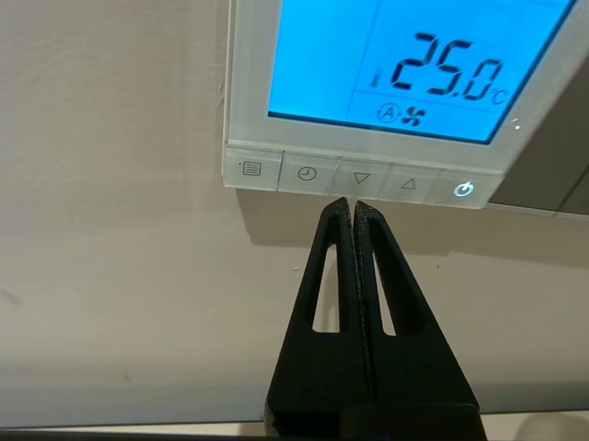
the panel at pixel [247, 92] camera distance ... 10.2 centimetres
depth of the spot at pixel [343, 153] ... 11.6 centimetres
nearest to cam (the buttons at pixel [361, 179]|the spot at pixel [366, 82]) ... the spot at pixel [366, 82]
